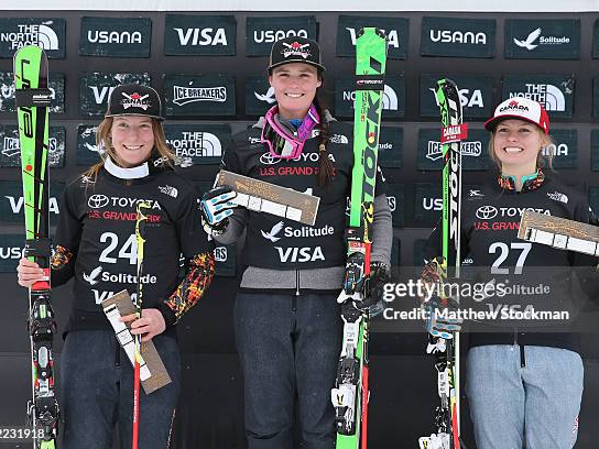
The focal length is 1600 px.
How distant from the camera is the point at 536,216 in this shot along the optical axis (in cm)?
658

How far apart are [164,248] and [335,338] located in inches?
32.2

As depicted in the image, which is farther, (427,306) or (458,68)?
(458,68)

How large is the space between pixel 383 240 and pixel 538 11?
189 cm

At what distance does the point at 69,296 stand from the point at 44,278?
1633 mm

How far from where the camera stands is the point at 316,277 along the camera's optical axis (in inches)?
265

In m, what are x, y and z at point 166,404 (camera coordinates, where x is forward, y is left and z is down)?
(6.61, 0.55, 0.74)

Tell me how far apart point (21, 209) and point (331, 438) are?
2.46 m

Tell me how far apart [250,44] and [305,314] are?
6.58 feet

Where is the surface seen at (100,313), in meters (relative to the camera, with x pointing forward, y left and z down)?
(6.72, 0.83, 0.37)

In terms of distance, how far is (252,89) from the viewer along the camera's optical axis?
8.19m

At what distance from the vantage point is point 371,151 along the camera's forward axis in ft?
22.1

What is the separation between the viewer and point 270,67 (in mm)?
6813

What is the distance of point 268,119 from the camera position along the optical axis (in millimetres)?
6946

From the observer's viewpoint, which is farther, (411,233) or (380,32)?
(411,233)

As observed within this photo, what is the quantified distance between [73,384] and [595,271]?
7.52 ft

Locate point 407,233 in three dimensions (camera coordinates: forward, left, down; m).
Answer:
(8.22, -0.56, 0.05)

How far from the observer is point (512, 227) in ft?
22.1

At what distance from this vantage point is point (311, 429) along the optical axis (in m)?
6.66

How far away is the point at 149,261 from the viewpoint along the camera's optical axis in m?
6.71

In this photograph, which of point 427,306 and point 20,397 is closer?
point 427,306
